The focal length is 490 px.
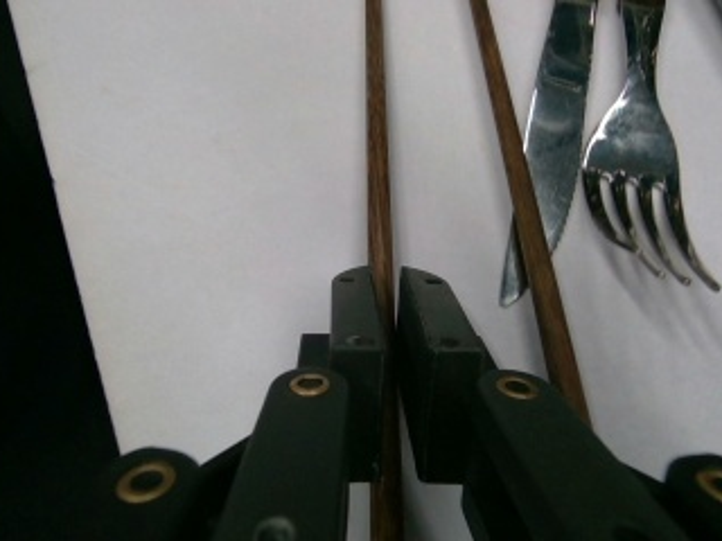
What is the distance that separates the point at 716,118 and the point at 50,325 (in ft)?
0.811

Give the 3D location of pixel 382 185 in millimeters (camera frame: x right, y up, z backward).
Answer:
(6, 23, -131)

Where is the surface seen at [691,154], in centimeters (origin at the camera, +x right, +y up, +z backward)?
(8.7, 3.1, -13.4)

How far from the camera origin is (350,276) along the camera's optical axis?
10.0 cm

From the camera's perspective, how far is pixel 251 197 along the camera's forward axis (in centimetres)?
13.3

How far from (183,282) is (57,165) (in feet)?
0.198

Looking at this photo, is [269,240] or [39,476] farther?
[39,476]

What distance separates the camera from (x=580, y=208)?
127 millimetres

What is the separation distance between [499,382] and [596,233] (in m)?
0.075

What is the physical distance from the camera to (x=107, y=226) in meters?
0.131

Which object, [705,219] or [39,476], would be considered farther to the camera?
[39,476]

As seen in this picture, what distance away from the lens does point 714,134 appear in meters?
0.136

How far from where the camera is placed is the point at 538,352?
4.39 inches

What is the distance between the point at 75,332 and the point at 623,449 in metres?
0.201

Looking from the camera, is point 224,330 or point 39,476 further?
point 39,476

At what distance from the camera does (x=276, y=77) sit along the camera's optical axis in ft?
0.503

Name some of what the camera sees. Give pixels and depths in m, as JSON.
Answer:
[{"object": "thin brown chopstick", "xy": [377, 136], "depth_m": 0.139}]

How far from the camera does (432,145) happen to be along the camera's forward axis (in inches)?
5.46
